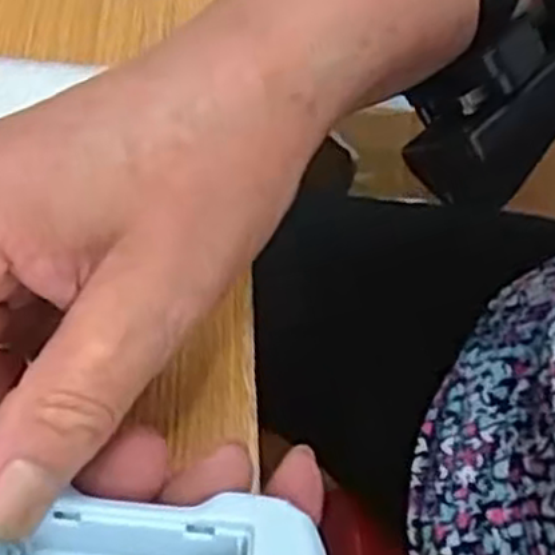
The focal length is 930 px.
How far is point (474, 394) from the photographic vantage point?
0.392 metres

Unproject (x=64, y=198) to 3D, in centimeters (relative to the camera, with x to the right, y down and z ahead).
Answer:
(-4.6, -1.7, 19.5)

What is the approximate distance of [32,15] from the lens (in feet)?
1.357

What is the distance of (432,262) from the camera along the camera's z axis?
0.618 meters

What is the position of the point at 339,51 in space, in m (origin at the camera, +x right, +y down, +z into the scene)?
(0.015, -0.057, 0.232)

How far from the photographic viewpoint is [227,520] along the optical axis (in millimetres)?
211

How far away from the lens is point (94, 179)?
196mm

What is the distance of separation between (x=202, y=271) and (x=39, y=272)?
0.117 ft

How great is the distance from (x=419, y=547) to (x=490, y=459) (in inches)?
1.70

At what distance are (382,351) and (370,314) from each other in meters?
0.025

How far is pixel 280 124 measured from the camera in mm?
216

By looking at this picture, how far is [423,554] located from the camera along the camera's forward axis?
0.367 metres

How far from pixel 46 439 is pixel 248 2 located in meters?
0.121

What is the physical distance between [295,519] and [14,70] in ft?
0.794

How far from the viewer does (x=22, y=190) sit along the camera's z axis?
0.635ft

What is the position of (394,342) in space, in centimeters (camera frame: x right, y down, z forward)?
(7.3, 4.0, 62.2)

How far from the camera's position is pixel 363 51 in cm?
23.9
